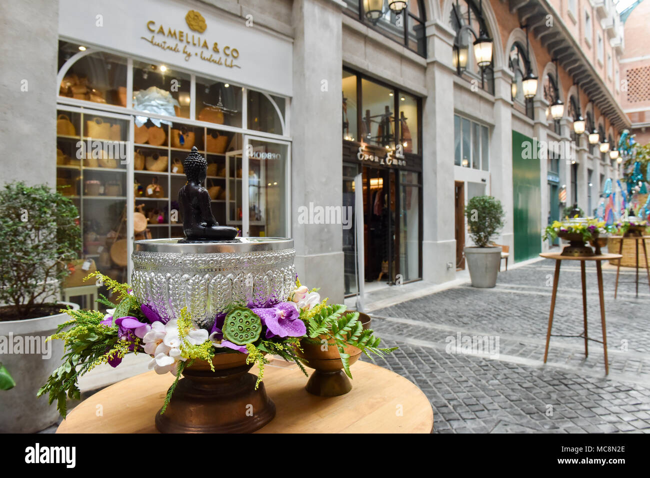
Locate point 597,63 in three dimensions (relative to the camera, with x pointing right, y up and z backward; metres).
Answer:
(18.24, 11.79, -28.11)

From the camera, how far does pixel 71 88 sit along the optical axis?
491cm

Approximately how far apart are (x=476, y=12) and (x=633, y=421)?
43.7 feet

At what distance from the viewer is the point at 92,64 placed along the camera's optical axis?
5.07 meters

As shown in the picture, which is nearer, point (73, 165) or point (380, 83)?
point (73, 165)

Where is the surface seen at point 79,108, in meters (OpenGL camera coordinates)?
(-2.86, 1.53, -4.89)

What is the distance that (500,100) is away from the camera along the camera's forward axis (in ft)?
46.5

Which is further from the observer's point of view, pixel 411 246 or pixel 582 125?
pixel 582 125

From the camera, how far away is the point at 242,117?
671 cm

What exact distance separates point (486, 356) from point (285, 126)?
4.92m

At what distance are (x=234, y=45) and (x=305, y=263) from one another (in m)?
3.61

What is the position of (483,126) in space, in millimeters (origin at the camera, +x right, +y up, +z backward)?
(5375, 3821, -14250)

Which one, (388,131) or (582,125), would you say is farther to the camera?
(582,125)

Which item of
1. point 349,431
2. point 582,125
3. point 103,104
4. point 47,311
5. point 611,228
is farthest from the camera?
point 582,125

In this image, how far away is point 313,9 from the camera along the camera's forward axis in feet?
24.1

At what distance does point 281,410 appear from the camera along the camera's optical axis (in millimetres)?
1428

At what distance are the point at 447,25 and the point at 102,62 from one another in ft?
30.4

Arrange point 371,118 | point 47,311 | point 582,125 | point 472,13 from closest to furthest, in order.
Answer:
point 47,311
point 371,118
point 472,13
point 582,125

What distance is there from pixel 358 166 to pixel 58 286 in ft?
21.4

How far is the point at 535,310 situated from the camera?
753cm

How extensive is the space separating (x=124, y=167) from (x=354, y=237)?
16.1ft

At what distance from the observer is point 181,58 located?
5770 mm

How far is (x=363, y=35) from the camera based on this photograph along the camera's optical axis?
351 inches
